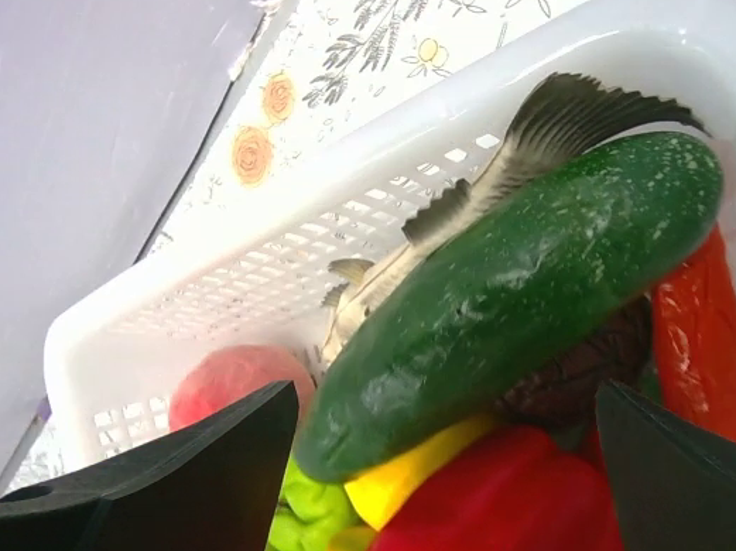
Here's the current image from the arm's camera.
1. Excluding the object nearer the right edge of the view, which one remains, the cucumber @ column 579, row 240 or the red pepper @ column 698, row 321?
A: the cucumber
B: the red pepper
A: the cucumber
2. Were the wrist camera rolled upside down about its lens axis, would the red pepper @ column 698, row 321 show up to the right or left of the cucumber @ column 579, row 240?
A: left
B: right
A: left
